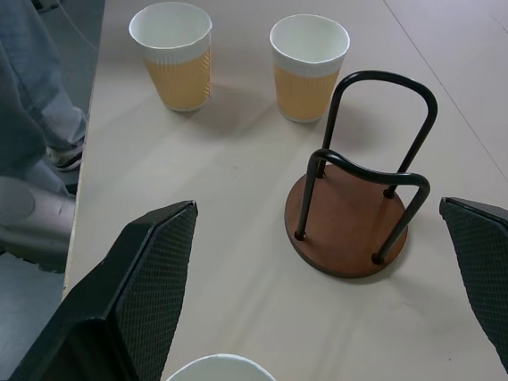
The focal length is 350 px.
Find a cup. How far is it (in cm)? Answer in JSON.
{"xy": [170, 32], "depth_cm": 34.5}
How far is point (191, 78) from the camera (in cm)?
32.9
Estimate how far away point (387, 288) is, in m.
0.279
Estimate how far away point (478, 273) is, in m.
0.085
